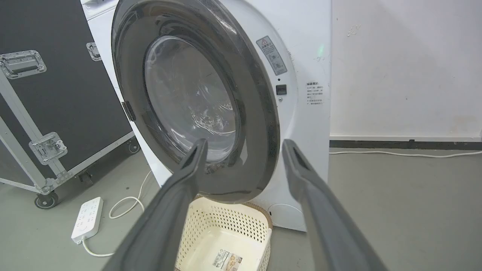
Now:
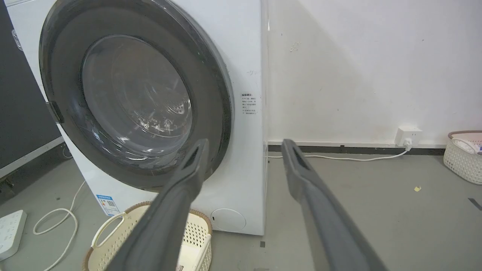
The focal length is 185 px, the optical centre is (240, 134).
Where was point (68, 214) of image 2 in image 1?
[137, 202]
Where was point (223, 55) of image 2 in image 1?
[287, 43]
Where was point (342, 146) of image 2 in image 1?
[411, 140]
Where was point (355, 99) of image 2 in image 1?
[429, 85]
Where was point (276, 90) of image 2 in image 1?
[331, 80]
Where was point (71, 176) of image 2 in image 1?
[137, 168]
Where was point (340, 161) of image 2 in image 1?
[409, 158]
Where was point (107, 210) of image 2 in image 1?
hidden
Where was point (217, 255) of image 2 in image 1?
[274, 250]
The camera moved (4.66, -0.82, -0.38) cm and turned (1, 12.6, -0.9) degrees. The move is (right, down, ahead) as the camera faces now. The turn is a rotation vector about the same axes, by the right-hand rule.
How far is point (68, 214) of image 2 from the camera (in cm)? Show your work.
Same point in image 1: (137, 202)
Lens distortion: too large to triangulate
Estimated depth ~ 75.5 cm
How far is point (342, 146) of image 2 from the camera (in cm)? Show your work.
Same point in image 1: (411, 140)
Lens distortion: too large to triangulate
Estimated depth ~ 97.3 cm
